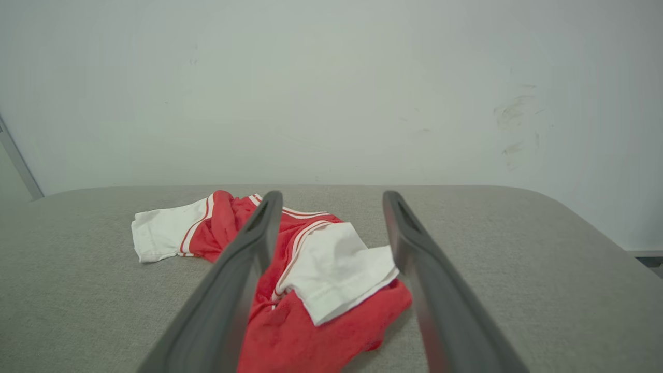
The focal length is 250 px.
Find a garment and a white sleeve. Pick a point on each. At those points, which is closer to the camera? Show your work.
Garment: at (332, 297), depth ≈ 18.7 cm
White sleeve: at (342, 271), depth ≈ 21.7 cm
Comparison: 18.7 < 21.7
Closer to the camera: garment
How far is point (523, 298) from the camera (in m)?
0.242
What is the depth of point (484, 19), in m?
0.500
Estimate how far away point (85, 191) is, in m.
0.567
